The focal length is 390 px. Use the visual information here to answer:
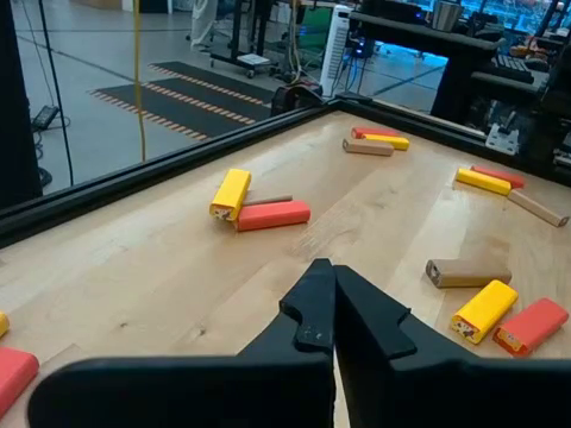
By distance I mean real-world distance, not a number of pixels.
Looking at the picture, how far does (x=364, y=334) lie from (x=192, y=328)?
210 mm

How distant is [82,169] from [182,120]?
96.1cm

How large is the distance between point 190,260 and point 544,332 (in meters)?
0.284

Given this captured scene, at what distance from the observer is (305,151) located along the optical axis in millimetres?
550

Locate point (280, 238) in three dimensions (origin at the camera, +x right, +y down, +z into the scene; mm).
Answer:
(-5, 23, 363)

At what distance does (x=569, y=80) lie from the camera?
1.775 feet

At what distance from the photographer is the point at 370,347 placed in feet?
0.224

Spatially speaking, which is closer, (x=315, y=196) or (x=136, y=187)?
(x=136, y=187)

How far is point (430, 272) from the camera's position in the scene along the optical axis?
1.125ft

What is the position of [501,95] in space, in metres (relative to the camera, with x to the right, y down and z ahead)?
(0.626, -0.344, 1.086)

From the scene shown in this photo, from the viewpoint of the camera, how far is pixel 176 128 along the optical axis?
2710mm

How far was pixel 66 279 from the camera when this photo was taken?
0.920 feet

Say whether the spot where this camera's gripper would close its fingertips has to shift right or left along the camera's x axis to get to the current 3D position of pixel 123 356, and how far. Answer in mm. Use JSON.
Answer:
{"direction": "left", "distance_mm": 113}

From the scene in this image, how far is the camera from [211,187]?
0.426 meters

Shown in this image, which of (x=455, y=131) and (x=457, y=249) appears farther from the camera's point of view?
(x=455, y=131)

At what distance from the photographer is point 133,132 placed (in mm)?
2550

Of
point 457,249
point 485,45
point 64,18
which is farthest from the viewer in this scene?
point 64,18

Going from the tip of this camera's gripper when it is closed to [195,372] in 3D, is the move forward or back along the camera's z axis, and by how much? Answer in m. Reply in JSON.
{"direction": "back", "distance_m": 0.073}

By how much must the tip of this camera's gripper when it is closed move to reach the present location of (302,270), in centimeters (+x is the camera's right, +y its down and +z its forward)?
(0.0, 2.8, 21.8)

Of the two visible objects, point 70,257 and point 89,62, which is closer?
point 70,257

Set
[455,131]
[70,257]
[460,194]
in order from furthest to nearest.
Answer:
1. [455,131]
2. [460,194]
3. [70,257]

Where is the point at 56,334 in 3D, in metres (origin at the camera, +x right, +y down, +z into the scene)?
(-0.141, 0.074, 0.241)

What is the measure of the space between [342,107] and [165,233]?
0.521 meters

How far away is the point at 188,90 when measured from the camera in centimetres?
349.3

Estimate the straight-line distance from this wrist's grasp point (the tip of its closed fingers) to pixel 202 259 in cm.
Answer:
22.8

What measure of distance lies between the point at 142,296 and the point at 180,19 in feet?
21.527

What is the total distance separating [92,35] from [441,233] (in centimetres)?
538.2
